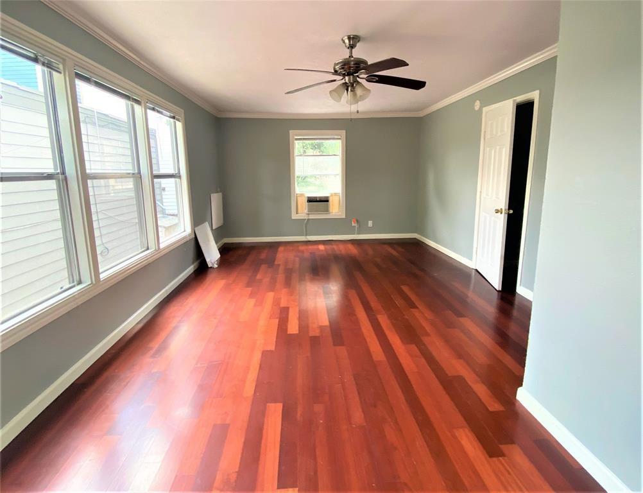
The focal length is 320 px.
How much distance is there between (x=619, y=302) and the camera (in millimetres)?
1313

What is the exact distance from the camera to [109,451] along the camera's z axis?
1.60 metres

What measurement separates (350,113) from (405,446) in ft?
18.2

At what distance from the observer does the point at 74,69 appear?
7.25ft

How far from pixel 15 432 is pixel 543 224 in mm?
2984

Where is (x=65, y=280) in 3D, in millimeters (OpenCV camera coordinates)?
(-1745, 230, 2209)

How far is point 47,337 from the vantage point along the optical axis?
193cm

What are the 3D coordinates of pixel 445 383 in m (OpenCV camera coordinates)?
(0.81, 0.89, 2.10)

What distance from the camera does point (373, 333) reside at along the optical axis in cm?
277

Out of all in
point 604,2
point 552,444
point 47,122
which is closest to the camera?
point 604,2

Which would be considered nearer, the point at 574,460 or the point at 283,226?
the point at 574,460

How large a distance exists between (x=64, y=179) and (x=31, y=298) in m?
0.79

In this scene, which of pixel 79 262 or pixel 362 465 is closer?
pixel 362 465

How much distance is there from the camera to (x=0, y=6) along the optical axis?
1646 millimetres

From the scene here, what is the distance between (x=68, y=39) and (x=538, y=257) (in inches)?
128

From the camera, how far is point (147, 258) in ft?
10.4

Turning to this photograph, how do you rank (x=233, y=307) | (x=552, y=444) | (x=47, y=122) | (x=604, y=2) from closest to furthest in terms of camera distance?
1. (x=604, y=2)
2. (x=552, y=444)
3. (x=47, y=122)
4. (x=233, y=307)

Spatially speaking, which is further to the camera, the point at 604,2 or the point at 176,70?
the point at 176,70

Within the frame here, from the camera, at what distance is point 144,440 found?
1669 millimetres

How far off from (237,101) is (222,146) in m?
1.30

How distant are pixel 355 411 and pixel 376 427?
6.3 inches

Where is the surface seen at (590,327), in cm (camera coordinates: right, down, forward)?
(121, 36, 146)

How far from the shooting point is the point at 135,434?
1.71m
